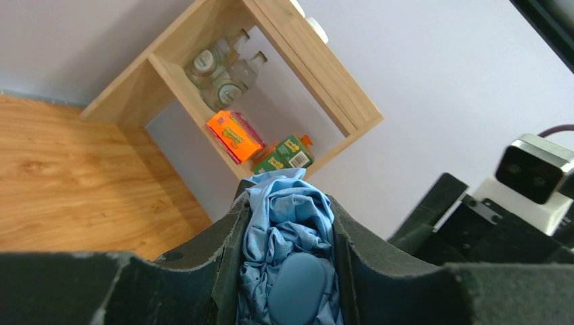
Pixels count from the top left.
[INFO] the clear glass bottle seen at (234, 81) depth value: 25 inches
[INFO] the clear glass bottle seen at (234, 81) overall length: 7 inches
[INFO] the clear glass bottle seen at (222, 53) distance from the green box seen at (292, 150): 11 inches
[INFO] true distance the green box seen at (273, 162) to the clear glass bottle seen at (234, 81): 8 inches
